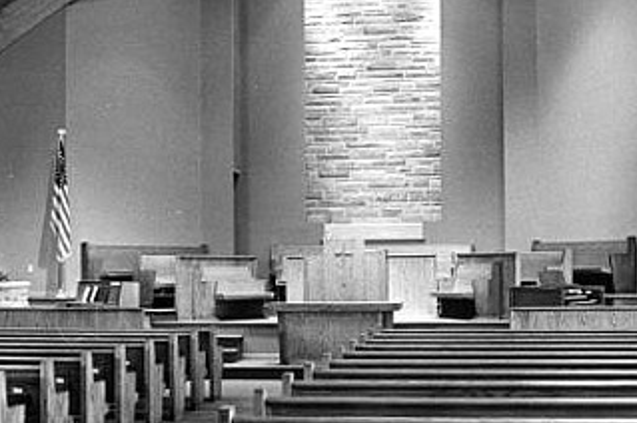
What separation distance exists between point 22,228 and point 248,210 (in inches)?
102

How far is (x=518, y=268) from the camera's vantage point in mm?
12472

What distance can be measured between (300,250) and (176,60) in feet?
8.66

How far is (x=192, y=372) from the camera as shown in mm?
7853

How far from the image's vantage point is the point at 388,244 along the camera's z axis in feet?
46.1

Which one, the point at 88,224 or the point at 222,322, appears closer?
the point at 222,322

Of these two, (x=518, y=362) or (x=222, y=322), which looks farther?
(x=222, y=322)

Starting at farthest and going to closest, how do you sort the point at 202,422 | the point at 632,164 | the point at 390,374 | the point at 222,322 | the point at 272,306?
the point at 632,164
the point at 222,322
the point at 272,306
the point at 202,422
the point at 390,374

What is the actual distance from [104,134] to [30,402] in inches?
358

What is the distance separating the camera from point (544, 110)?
13.8 m

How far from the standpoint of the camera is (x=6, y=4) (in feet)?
45.2

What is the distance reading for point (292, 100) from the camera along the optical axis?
47.7ft

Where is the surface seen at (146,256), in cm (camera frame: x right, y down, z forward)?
(-185, 49, 1325)

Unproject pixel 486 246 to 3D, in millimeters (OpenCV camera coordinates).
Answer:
(1913, 399, 13967)

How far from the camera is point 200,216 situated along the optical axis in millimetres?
14077

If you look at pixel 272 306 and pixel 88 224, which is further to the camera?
pixel 88 224

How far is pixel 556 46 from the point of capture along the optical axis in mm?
13847

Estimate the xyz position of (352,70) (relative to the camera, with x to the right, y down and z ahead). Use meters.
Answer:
(0.41, -1.67, 14.70)

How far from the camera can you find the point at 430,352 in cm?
554

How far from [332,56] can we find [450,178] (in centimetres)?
206

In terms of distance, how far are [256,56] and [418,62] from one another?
1913 mm

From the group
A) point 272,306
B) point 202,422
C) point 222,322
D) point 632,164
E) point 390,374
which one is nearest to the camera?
point 390,374

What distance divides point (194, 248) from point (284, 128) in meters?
1.83
